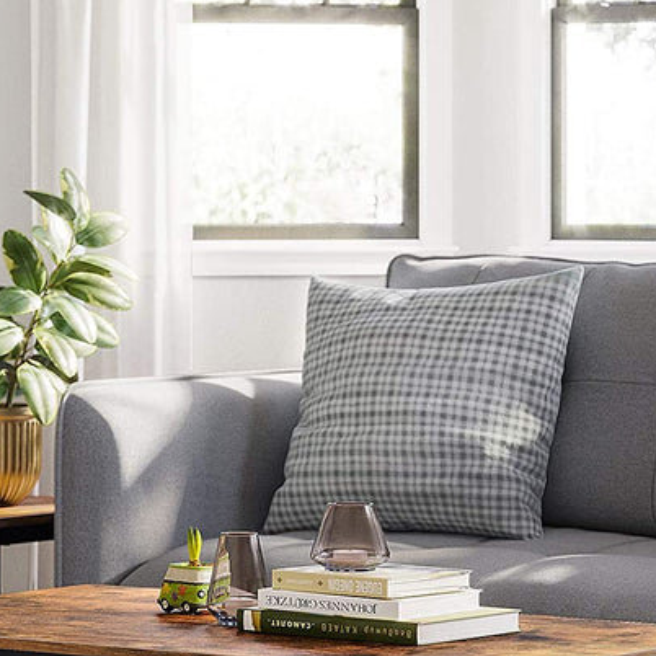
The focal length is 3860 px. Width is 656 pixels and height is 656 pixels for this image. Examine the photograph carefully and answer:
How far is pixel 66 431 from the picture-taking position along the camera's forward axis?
6.68 metres

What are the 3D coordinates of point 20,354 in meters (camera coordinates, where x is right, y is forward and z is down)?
(-0.60, 7.52, 0.05)

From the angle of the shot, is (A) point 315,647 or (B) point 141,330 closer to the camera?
(A) point 315,647

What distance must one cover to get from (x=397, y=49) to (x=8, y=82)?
3.03 feet

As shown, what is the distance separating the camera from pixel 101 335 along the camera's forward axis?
25.4 feet

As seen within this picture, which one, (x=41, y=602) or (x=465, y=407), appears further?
(x=465, y=407)

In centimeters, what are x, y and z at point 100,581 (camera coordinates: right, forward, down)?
(-39, 660, 43)

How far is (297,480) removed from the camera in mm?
7025

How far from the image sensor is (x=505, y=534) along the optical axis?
676 centimetres

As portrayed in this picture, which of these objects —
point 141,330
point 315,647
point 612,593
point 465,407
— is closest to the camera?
point 315,647

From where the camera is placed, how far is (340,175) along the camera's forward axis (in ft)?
29.5

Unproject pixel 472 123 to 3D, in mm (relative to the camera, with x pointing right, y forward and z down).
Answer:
(335, 8976, -475)

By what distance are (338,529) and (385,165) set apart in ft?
14.2

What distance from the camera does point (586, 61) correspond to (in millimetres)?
8942

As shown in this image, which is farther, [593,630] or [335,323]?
[335,323]

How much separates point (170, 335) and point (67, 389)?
1.53 metres

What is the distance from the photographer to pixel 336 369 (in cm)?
713

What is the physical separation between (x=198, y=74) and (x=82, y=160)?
639mm

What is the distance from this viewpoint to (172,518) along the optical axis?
6.84 meters

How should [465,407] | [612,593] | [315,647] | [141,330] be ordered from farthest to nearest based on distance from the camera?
[141,330]
[465,407]
[612,593]
[315,647]

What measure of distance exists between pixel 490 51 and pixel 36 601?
3898 mm

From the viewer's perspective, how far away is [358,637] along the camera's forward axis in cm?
456

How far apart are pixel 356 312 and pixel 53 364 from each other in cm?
63
